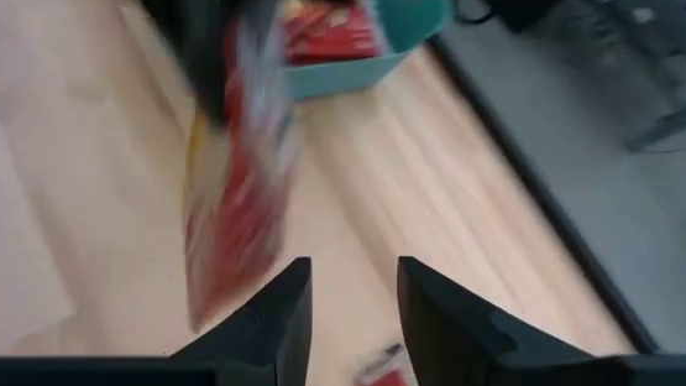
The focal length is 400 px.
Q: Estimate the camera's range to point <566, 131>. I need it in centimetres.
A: Around 232.4 centimetres.
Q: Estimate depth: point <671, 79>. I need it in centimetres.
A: Roughly 278.0 centimetres.
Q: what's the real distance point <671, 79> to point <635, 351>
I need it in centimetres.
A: Close to 304.3 centimetres.
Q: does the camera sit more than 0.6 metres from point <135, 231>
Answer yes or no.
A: No.
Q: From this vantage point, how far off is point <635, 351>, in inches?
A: Maybe 20.5 inches.
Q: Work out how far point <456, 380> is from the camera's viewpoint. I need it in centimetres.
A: 7.2 centimetres, roughly.
